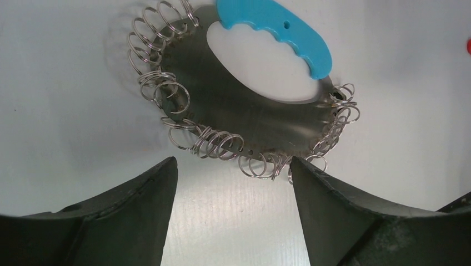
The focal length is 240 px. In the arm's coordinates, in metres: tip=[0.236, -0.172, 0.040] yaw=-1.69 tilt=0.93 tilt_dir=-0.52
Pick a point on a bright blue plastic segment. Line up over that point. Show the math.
Bright blue plastic segment: at (259, 13)
Spot straight below the gripper: (215, 156)
Error right in the image ≈ 0.034 m
Error up in the image ≈ 0.108 m
Image right, in the arm's axes = (cos(yaw), sin(yaw)) = (cos(-1.69), sin(-1.69)) = (-0.119, -0.993)
Image up, in the arm's axes = (-sin(yaw), cos(yaw)) = (0.993, -0.119)
Move = error right × image right + error up × image up = 0.034 × (-0.119, -0.993) + 0.108 × (0.993, -0.119) = (0.103, -0.047) m
Target = tip + move = (0.236, -0.172) + (0.103, -0.047) = (0.339, -0.219) m
Length of the move = √(0.103² + (-0.047)²) = 0.113 m
Already lined up (within 0.02 m)? 0.113 ≥ 0.02, so no
